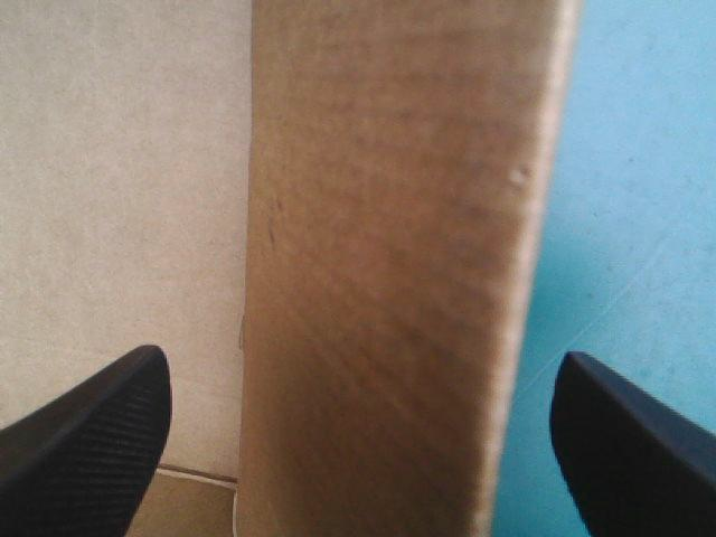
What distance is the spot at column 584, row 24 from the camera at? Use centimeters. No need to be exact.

about 15 cm

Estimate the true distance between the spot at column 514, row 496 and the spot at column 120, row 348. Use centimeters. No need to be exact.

about 14 cm

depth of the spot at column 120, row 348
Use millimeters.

about 190 mm

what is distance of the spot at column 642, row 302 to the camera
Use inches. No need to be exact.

about 6 in

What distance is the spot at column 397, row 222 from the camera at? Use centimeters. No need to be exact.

about 7 cm

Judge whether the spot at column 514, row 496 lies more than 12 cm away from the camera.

yes

